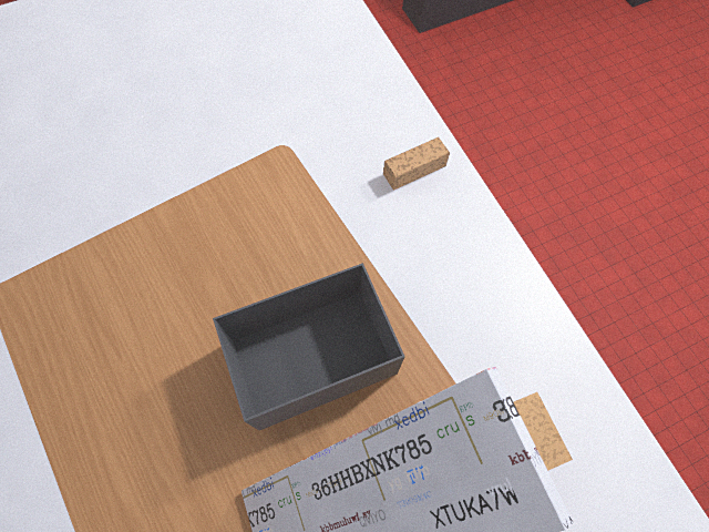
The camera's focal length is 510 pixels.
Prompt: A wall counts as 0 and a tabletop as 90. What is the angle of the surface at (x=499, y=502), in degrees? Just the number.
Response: 46

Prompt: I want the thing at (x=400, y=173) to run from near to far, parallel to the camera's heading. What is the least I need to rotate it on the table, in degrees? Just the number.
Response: 61

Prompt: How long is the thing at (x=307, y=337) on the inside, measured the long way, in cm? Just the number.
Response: 13.0

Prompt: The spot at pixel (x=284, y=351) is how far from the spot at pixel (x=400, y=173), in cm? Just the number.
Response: 21.6

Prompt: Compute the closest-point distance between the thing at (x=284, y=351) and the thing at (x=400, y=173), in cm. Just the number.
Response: 12.1

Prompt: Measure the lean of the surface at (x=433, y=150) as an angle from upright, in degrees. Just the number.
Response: 90

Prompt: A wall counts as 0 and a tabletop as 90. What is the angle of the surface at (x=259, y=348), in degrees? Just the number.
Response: 90

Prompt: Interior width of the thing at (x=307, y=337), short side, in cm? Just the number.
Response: 8.5

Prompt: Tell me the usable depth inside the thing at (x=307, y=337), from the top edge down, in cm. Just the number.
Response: 6.9

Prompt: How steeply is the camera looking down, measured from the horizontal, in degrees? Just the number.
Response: 67

